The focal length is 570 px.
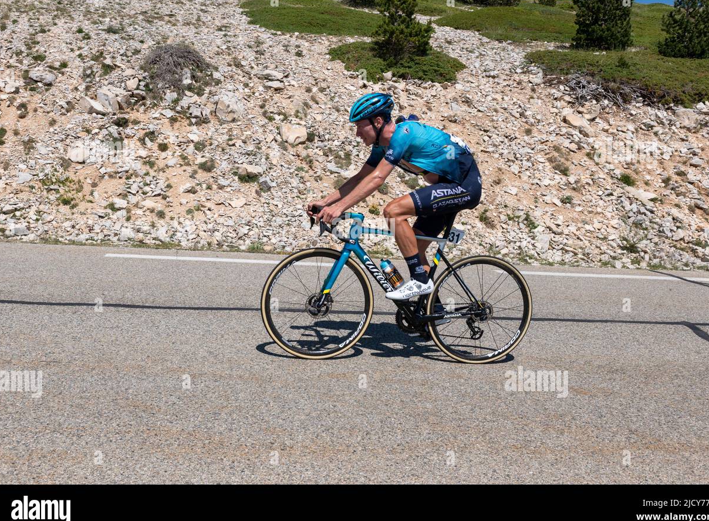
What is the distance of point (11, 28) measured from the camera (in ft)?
55.1

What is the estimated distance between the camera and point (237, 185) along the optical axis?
1172cm

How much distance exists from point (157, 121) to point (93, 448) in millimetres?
11400

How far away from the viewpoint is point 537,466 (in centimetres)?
328

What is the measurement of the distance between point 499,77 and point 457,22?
7982 mm

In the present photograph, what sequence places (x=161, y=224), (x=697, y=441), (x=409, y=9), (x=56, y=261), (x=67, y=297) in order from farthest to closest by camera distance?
(x=409, y=9) > (x=161, y=224) > (x=56, y=261) > (x=67, y=297) > (x=697, y=441)

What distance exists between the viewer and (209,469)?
307 centimetres

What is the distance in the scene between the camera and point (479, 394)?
167 inches

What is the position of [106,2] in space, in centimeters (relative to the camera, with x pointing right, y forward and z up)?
(-929, 2130, 968)

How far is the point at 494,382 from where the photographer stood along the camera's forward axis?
451 cm

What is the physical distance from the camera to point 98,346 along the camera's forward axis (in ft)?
15.6

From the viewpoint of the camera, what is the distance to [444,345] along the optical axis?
16.2ft

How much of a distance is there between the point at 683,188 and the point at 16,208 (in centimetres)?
1436

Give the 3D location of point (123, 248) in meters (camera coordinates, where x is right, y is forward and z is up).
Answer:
(-3.59, 8.86, 0.18)

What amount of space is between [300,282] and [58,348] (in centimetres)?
204

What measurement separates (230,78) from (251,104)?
153cm

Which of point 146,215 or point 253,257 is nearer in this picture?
point 253,257

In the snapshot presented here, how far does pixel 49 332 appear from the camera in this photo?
5.01 meters

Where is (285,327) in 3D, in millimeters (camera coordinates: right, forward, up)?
(-620, 5112, -603)

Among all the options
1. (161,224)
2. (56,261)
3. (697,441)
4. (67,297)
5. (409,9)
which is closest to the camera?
(697,441)

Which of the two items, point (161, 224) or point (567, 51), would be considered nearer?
point (161, 224)

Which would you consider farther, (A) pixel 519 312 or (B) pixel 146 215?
(B) pixel 146 215
